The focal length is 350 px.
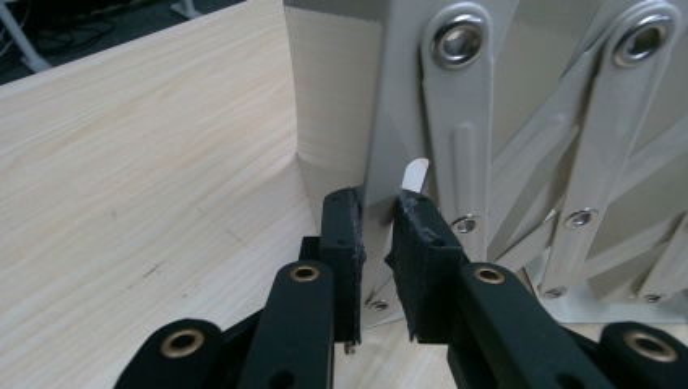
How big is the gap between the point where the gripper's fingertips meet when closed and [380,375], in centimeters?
9.2

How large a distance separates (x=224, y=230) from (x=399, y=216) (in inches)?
5.81

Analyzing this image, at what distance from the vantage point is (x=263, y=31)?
0.389 meters

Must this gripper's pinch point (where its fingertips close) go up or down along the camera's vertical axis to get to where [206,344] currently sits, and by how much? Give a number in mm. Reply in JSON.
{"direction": "down", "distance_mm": 17}

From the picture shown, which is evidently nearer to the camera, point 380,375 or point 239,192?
point 380,375

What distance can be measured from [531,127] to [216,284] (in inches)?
6.56

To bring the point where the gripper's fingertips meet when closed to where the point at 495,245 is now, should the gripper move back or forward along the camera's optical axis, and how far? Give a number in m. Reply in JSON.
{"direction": "forward", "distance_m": 0.026}

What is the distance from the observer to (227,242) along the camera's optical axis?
8.15 inches

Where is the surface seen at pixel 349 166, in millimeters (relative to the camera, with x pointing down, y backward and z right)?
(-9, -114, 2)

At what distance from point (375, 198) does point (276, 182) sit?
0.155m

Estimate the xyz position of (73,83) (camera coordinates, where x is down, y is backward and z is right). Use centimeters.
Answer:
(-9.9, -31.1, -24.0)

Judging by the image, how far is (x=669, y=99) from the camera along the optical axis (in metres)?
0.087

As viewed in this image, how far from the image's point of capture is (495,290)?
0.216 ft

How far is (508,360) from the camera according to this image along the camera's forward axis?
52 millimetres

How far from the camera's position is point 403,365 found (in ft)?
0.548

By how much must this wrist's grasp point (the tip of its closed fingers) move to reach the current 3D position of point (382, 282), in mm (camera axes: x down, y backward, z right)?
(24, -13, 4)

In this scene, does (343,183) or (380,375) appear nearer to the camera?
(343,183)

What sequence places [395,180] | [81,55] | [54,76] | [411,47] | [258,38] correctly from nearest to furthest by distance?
[411,47], [395,180], [54,76], [258,38], [81,55]

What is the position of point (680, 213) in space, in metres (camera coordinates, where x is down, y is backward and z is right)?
(0.006, -0.116, 0.112)

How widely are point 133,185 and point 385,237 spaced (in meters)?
0.198

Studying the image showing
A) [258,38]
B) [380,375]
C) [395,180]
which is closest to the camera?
[395,180]

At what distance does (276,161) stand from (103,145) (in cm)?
13.0

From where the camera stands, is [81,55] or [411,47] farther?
[81,55]

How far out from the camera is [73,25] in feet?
5.833

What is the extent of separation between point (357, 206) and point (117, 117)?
0.875 ft

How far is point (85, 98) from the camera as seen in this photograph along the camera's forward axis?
29.7cm

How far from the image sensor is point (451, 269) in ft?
0.245
